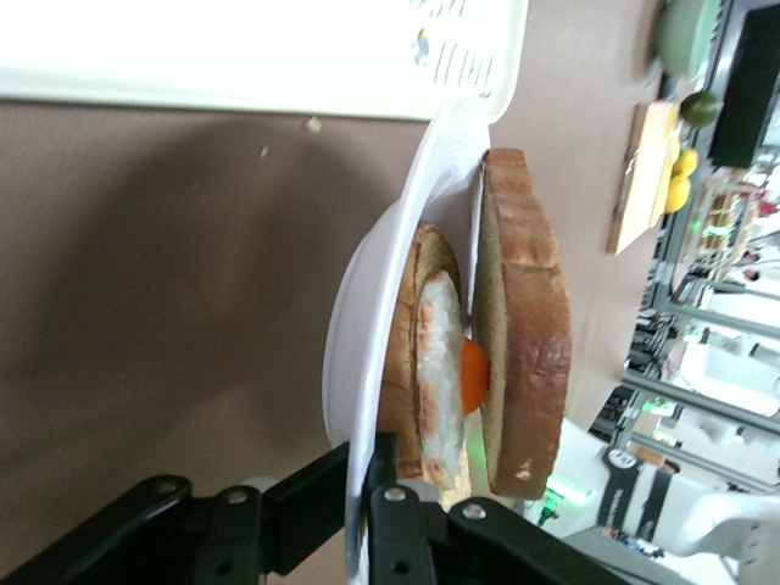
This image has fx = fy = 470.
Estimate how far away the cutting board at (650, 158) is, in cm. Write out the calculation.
Physical size ≈ 23.8 cm
Edge pixels: (633, 240), (663, 102)
Size in pixels = √((663 - 633)² + (240 - 102)²) = 141 px
Depth = focal length · physical size / size in pixels = 470 · 23.8 / 141 = 79.3 cm
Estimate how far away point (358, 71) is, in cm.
24.0
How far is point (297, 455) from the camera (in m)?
0.282
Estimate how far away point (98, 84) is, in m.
0.151
